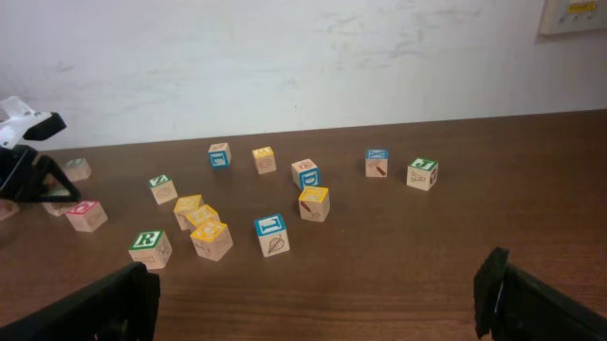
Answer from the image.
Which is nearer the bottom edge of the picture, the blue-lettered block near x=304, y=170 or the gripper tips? The gripper tips.
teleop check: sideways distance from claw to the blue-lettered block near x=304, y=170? Right 0.4 cm.
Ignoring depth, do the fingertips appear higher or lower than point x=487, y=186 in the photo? Lower.
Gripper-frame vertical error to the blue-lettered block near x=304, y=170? Down 11.0 cm.
